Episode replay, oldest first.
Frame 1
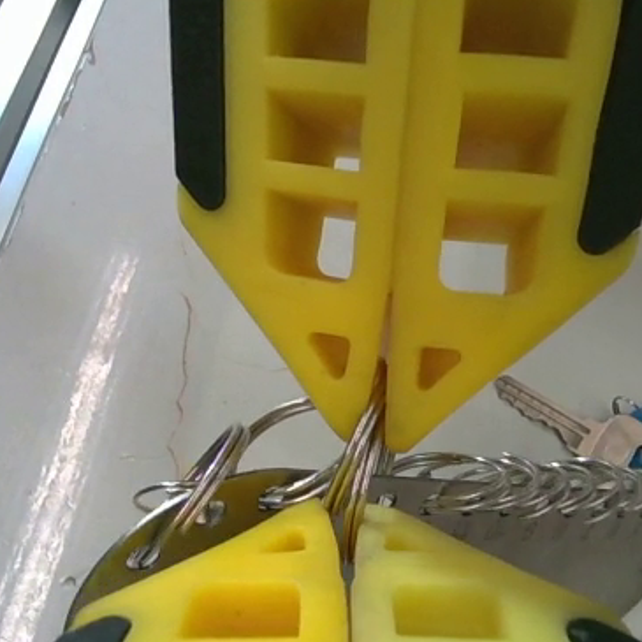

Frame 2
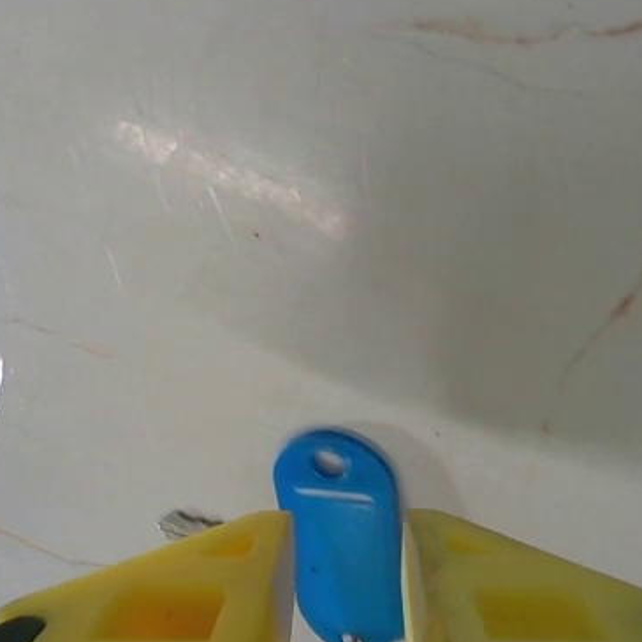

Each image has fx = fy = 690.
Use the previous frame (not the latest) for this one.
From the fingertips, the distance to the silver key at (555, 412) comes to 13.2 centimeters.
